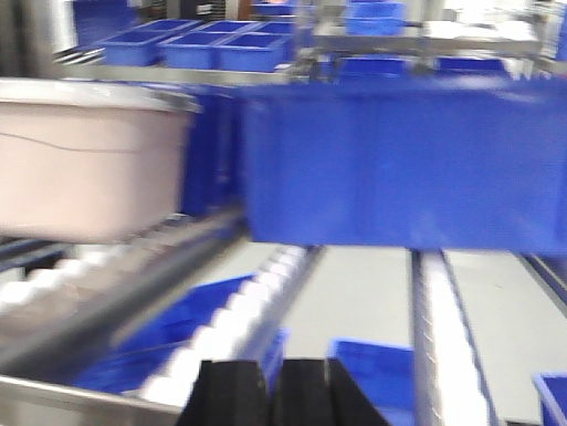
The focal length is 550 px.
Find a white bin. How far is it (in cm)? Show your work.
Position in the image: (74, 160)
Edges: (47, 238), (54, 81)
Apparent size = sqrt((54 - 47)^2 + (238 - 81)^2) = 157 px
Physical size: about 14.8 cm
Distance = focal length * physical size / apparent size = 550 * 14.8 / 157 = 51.8 cm
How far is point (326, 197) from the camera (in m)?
0.566
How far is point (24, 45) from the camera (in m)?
0.954
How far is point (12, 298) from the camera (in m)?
0.369
